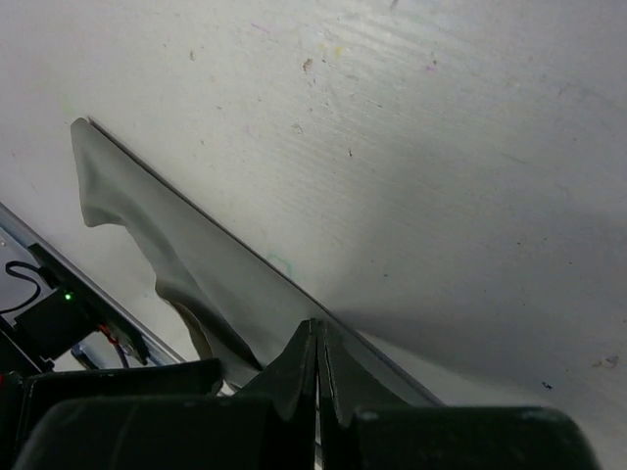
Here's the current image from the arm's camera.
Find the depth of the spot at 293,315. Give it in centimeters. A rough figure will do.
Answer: Approximately 16 cm
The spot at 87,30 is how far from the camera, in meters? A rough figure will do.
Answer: Approximately 0.14 m
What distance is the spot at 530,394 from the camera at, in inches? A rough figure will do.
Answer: Approximately 4 in
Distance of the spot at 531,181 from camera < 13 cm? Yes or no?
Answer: Yes
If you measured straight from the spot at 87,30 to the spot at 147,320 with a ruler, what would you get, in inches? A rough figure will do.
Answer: Approximately 11 in
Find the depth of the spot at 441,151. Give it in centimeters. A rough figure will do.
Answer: Approximately 8 cm
